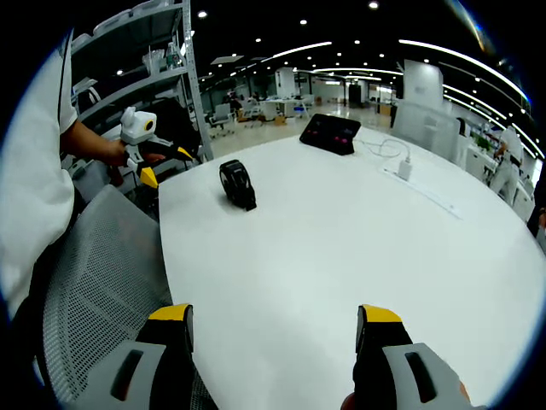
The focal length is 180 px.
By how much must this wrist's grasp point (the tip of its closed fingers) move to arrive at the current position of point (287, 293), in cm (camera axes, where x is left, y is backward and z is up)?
(-1.2, -8.3, -3.2)

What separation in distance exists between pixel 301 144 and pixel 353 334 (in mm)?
630

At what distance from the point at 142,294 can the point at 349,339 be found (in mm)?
289

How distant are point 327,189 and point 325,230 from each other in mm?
131

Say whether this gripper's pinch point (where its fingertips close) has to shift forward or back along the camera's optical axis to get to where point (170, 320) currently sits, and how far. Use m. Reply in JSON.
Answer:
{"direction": "back", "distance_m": 0.048}

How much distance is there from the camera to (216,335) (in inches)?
6.56

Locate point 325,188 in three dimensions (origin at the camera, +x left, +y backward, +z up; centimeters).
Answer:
(-11.1, -38.7, 6.4)

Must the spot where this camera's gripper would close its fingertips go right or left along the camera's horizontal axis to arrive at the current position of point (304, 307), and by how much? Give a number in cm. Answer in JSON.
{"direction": "right", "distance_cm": 3.1}

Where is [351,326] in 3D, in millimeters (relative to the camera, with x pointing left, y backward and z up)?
(-86, -165, -124)

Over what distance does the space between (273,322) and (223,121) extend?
157.03 inches

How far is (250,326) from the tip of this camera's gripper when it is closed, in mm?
87

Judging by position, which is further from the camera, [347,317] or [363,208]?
[363,208]

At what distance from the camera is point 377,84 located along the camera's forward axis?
374.8cm

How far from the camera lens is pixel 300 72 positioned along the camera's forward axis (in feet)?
14.054

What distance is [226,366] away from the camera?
0.451 feet

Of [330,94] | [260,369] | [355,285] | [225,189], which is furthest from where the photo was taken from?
[330,94]

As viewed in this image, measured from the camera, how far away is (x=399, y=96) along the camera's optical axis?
10.382 feet

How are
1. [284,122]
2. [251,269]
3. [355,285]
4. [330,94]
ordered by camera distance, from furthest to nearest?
1. [330,94]
2. [284,122]
3. [251,269]
4. [355,285]

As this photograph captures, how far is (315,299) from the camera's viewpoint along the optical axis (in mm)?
199

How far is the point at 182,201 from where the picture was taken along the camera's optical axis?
41.1 cm

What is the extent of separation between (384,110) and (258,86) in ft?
13.034

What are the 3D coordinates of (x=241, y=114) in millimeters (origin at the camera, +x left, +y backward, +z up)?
(891, -4101, 2657)

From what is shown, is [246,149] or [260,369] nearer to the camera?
[260,369]

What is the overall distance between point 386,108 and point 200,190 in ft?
19.106

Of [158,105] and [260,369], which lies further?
[158,105]

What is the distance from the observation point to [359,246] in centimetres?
25.5

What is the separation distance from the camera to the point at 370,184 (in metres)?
0.394
